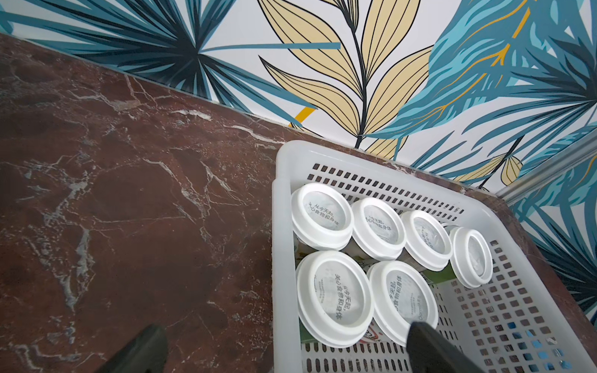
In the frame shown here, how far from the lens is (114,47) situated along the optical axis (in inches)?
14.19

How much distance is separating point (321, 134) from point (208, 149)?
0.255 metres

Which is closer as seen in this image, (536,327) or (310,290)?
(310,290)

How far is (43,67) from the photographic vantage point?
0.303m

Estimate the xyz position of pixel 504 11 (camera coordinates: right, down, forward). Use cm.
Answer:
(32.1, -25.6, 41.5)

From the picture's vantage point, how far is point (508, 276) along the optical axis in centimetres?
34.3

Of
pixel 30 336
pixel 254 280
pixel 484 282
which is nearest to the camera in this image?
pixel 30 336

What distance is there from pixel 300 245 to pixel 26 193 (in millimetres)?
257

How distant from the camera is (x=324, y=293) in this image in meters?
0.211

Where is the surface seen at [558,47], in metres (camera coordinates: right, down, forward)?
(0.458, -0.230, 0.473)

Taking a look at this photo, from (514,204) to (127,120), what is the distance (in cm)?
96.8

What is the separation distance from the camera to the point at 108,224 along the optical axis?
0.774ft

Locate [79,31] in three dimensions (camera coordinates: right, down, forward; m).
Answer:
(-0.306, -0.203, 0.340)

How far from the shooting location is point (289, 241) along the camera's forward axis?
0.623 ft

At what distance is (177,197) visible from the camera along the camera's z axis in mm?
284

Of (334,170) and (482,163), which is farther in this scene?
(482,163)

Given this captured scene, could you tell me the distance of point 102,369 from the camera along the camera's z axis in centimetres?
6.7

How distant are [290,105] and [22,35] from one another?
0.397 m

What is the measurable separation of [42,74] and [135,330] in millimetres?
316

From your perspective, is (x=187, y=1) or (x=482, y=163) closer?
(x=187, y=1)

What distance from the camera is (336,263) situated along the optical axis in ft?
0.749

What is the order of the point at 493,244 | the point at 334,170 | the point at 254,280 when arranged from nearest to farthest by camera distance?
the point at 254,280
the point at 334,170
the point at 493,244

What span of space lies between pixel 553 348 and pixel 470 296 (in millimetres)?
89
